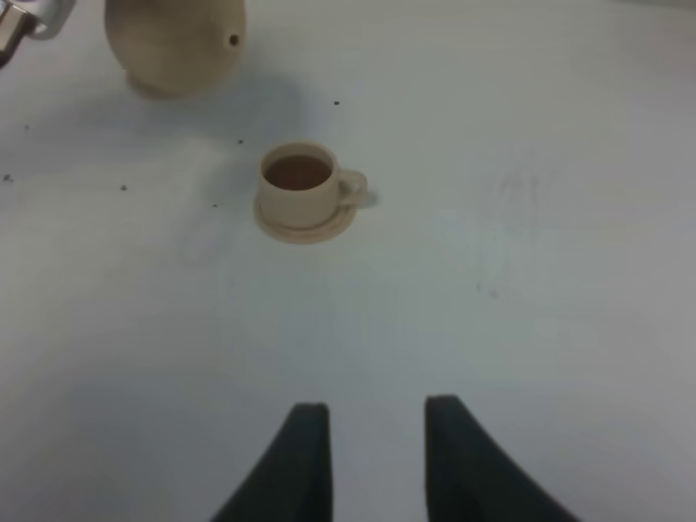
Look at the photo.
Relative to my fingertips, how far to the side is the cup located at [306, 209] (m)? 0.030 meters to the left
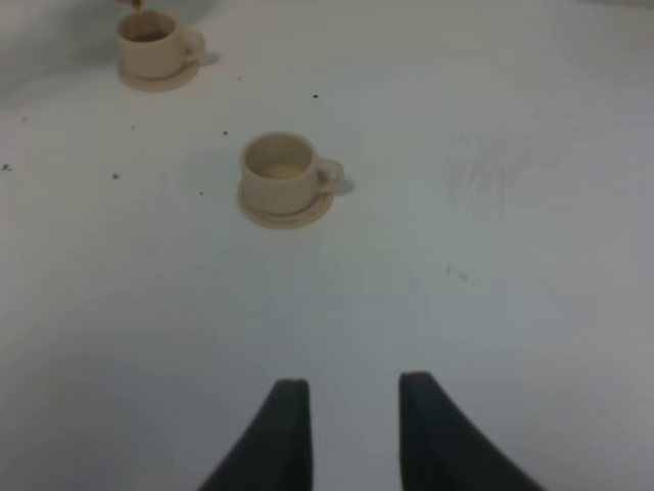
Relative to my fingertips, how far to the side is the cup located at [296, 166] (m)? 0.025 meters to the left
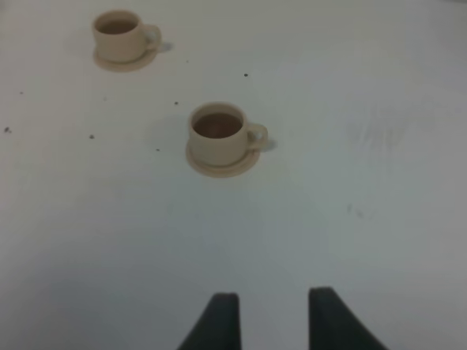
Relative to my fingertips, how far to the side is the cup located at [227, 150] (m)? 0.026 meters to the left
